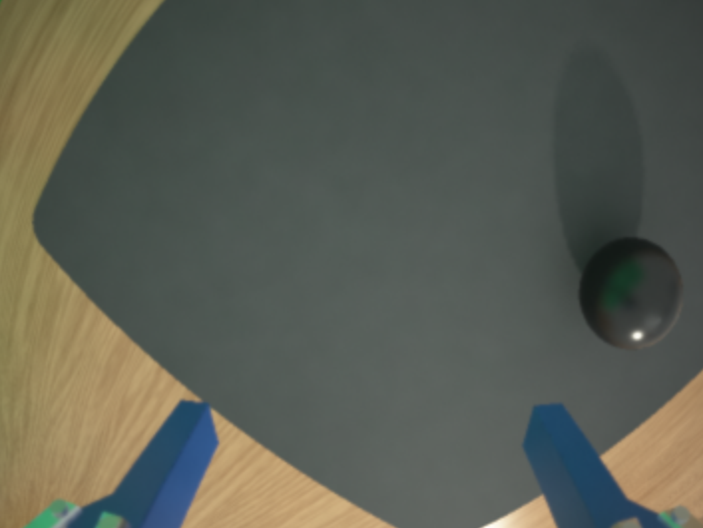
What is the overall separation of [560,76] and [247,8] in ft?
0.498

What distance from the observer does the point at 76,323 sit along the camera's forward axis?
0.218m

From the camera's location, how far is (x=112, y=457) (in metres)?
0.262

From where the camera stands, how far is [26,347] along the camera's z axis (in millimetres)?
230

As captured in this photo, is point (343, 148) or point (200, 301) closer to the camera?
point (343, 148)

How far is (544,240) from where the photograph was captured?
0.185 m

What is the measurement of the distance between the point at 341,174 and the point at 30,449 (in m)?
0.409

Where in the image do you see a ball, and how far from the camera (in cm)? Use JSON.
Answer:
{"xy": [630, 293], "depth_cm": 14.1}

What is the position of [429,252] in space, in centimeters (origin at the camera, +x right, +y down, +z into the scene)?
(3.8, -0.6, 19.1)

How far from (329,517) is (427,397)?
0.477 feet

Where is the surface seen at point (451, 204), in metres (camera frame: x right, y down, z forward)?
(0.047, -0.029, 0.182)

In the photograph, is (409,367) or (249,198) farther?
(409,367)

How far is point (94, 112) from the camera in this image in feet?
0.564

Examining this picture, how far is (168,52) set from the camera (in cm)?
16.2

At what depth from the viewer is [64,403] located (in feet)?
0.806

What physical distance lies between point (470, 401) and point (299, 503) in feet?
0.516

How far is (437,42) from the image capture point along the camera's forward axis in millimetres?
157
